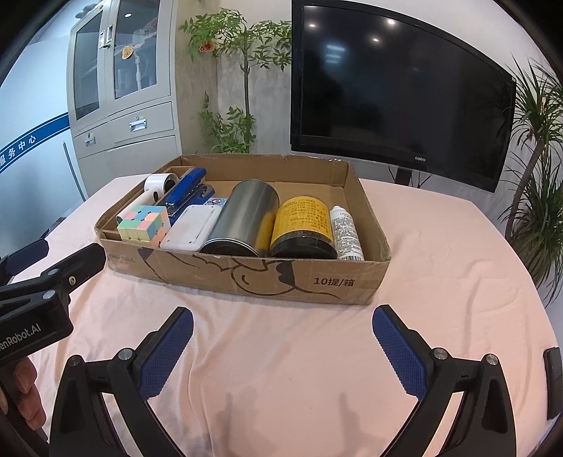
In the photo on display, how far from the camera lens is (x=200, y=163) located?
0.531 metres

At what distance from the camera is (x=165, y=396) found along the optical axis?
18.5cm

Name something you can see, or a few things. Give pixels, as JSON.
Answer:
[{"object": "yellow-labelled jar", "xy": [304, 225]}, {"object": "white bottle", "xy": [347, 233]}, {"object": "cardboard box", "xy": [246, 278]}]

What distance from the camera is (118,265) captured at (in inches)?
11.61

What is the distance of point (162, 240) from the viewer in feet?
0.997
